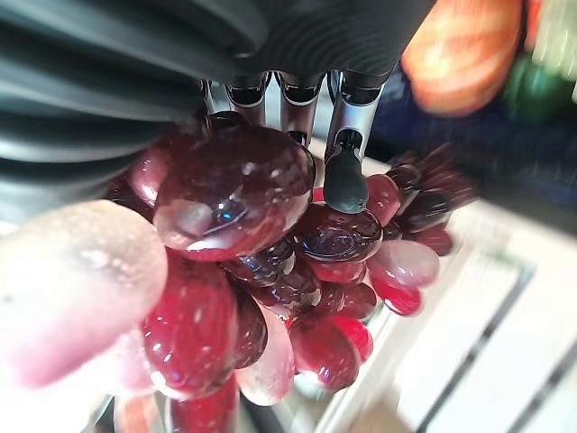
is pixel [335, 400] closer than 30 cm to the camera
Return JSON.
Answer:
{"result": false}
is pixel [205, 194] closer than 8.1 cm to the camera
Return JSON.
Answer:
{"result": true}
is pixel [321, 30] closer than 3 cm to the camera
Return JSON.
Answer:
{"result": false}
is pixel [374, 384] closer than 90 cm to the camera
Return JSON.
Answer:
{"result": true}
is pixel [285, 139] closer than 11 cm to the camera
Return JSON.
Answer:
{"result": true}
is pixel [309, 36] closer than 2.6 cm to the camera
Return JSON.
Answer:
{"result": false}
